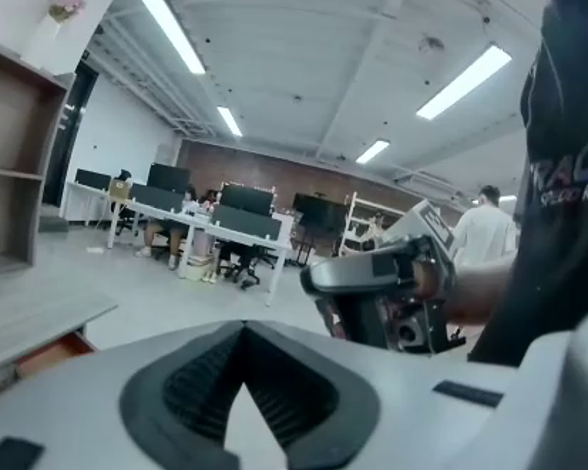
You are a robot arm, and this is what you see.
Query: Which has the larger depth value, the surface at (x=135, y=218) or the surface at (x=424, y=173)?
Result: surface at (x=424, y=173)
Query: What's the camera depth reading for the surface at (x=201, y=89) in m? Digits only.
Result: 2.65
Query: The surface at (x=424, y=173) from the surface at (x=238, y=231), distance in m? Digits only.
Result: 3.71
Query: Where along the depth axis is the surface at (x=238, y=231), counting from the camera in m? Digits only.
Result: 2.11
